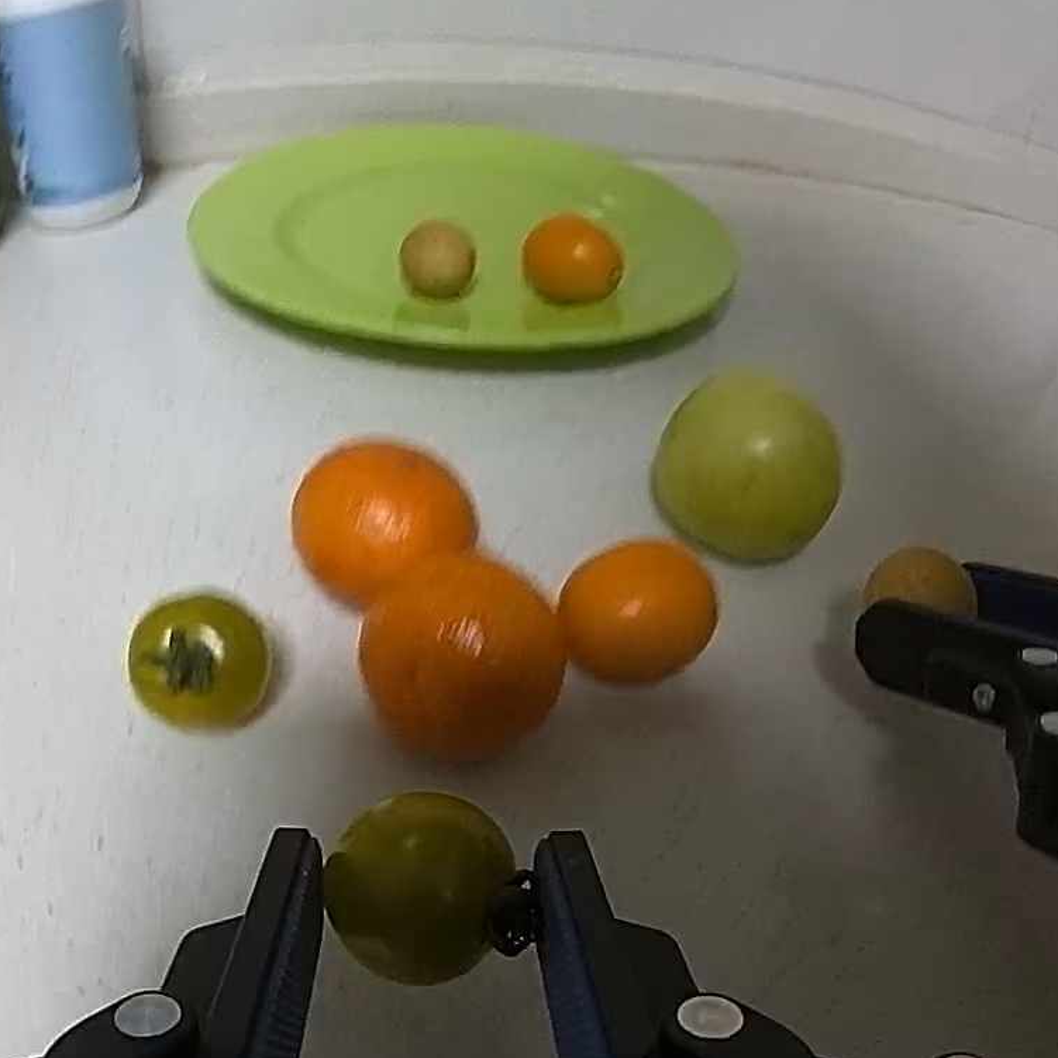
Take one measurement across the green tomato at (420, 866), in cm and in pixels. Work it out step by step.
Actual size ≈ 2.8 cm
Edges: (383, 978), (444, 795)
Size in pixels = √((444 − 383)² + (978 − 795)²) = 193 px
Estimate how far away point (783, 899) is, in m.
0.163
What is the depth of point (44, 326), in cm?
29.4
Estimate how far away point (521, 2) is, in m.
0.371
